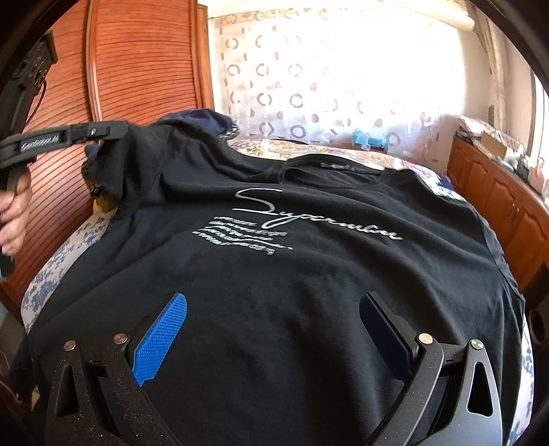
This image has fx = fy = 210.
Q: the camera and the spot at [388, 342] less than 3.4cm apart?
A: no
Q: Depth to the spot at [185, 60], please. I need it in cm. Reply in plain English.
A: 85.1cm, roughly.
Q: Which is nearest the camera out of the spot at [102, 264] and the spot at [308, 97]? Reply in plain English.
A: That would be the spot at [102, 264].
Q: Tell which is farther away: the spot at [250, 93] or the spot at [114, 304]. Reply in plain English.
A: I'd go with the spot at [250, 93].
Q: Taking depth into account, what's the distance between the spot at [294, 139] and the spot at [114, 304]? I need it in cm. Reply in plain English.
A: It comes to 206.5cm.
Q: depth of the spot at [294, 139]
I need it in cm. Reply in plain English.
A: Somewhere near 194.9cm.
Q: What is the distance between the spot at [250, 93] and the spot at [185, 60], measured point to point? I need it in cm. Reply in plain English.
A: About 104.8cm apart.
